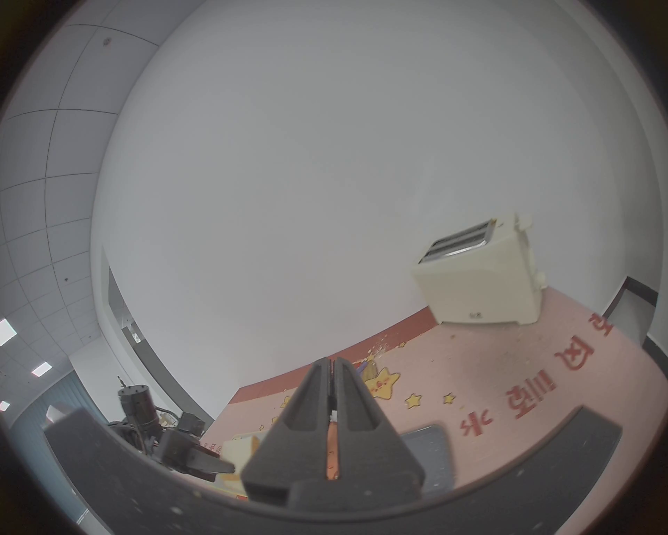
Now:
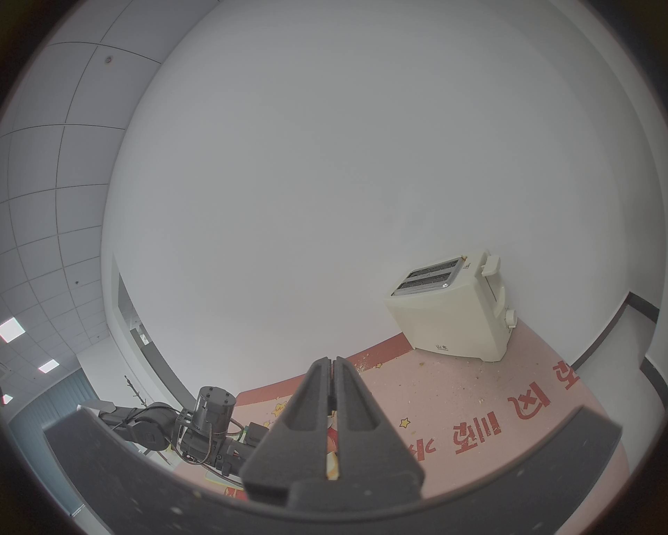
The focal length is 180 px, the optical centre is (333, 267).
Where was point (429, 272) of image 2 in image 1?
[457, 238]
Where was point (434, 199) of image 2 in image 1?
[452, 170]
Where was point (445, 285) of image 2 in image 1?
[483, 243]
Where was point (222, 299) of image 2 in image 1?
[222, 283]
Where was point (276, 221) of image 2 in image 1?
[286, 192]
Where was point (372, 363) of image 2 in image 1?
[393, 344]
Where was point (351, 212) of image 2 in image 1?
[370, 181]
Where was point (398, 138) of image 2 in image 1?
[416, 110]
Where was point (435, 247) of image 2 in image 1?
[455, 218]
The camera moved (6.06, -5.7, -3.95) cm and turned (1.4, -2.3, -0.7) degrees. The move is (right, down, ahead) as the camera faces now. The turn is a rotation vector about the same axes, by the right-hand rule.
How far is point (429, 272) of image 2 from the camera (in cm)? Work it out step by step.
Match in image 1: (457, 238)
Lens distortion: too large to triangulate
Depth by eye ≈ 34.3 cm
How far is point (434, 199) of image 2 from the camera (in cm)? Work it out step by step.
Match in image 1: (452, 170)
Lens distortion: too large to triangulate
Depth by eye ≈ 38.0 cm
